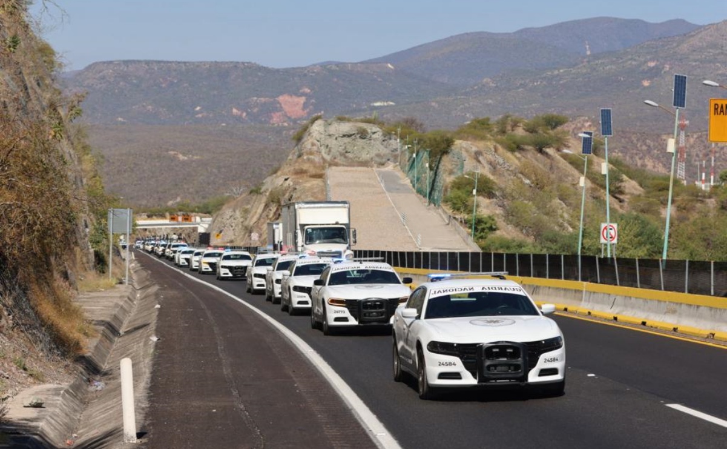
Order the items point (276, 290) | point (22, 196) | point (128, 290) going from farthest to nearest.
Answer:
point (128, 290) > point (276, 290) > point (22, 196)

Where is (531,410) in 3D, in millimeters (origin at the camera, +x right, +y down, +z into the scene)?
(1889, 2093, 12344)

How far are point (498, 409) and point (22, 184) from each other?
735cm

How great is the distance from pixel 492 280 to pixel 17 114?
8.37 meters

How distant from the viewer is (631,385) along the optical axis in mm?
14312

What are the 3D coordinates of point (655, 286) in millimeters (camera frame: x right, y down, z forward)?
(7228, 1541, 27094)

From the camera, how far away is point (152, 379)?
15.6 metres

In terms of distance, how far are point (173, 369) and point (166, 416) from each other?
4.44m

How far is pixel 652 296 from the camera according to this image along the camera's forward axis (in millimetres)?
24625

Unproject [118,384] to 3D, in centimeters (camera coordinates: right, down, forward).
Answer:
(-355, 231, 1585)

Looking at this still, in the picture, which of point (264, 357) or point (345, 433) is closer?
point (345, 433)

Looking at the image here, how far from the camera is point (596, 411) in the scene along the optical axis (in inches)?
480

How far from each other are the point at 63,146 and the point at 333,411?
3493 centimetres

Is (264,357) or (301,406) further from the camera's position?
(264,357)

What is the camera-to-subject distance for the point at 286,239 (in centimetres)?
5044

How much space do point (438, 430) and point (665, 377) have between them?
5.15m

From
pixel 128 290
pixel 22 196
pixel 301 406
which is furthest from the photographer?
pixel 128 290

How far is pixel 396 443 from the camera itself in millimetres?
10422

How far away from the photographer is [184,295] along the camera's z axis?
128 feet

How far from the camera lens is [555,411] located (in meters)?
12.3

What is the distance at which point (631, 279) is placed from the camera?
2880cm

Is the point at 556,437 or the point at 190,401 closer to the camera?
the point at 556,437

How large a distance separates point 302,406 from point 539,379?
9.13 ft
